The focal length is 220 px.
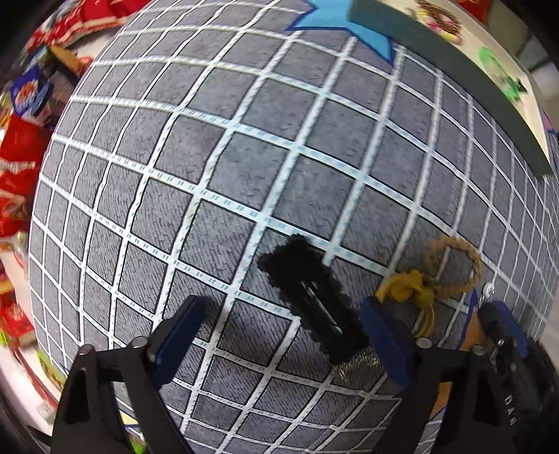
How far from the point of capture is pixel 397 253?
3.60 inches

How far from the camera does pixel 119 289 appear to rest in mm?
93

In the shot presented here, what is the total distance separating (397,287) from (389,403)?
0.088 meters

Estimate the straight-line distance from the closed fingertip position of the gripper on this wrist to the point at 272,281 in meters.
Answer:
0.042

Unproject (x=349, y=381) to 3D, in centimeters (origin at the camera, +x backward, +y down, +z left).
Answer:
(-9.6, 7.9, -3.8)

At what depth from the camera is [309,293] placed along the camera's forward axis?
9.3 centimetres

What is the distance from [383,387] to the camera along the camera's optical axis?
0.097 m

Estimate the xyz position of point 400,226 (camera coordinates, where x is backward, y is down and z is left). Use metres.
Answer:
(-0.091, -0.006, -0.056)

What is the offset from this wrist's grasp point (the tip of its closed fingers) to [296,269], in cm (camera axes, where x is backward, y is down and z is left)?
(3.9, -2.2, -0.7)

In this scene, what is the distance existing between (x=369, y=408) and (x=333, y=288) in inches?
3.64

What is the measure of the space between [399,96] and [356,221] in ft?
0.259

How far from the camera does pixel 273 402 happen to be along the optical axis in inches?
3.80

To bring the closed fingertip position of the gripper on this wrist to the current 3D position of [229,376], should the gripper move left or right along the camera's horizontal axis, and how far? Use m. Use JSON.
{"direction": "left", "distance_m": 0.028}

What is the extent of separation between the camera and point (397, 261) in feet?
0.301

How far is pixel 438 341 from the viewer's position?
95 mm

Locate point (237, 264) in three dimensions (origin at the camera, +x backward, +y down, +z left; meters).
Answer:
(-0.092, 0.011, 0.019)

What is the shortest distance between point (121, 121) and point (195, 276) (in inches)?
4.09

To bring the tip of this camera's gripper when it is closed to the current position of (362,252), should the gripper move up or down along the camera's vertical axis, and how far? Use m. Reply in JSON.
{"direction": "up", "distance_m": 0.029}

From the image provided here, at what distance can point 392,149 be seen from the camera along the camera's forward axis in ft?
0.292

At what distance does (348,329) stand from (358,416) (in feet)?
0.242

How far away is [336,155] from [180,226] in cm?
7.7

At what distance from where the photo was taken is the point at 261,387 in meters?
0.096
